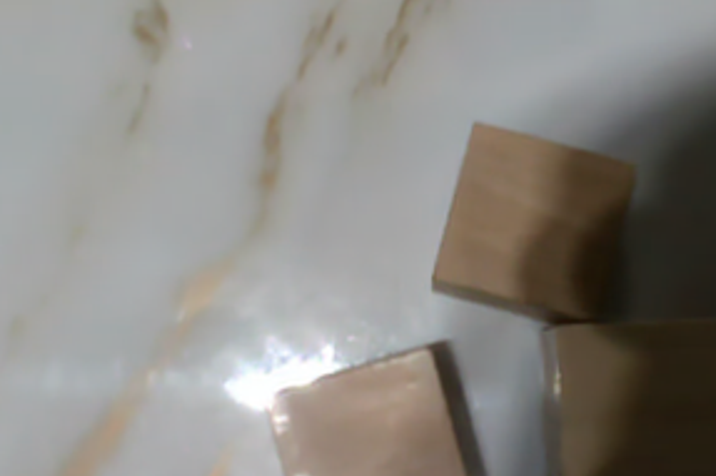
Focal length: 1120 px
<question>Give your best guess for how wide the block at 527,250 is. A rough figure will do.</question>
<answer>3 cm</answer>
